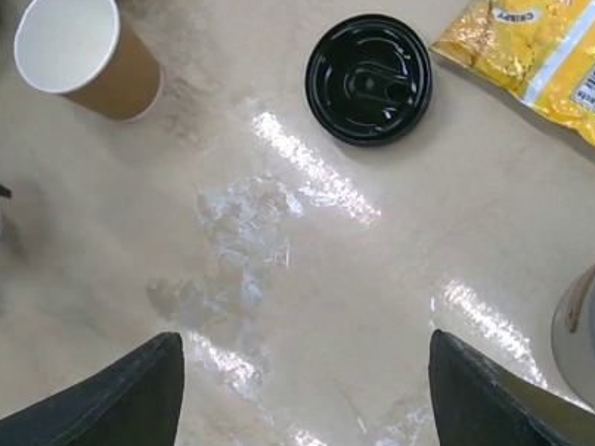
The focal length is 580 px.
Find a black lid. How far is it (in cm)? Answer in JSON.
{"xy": [368, 80], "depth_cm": 42.6}
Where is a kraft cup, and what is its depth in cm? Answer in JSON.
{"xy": [77, 50], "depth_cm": 42.5}
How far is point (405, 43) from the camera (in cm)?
40.5
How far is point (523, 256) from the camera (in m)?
0.40
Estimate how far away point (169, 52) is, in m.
0.50
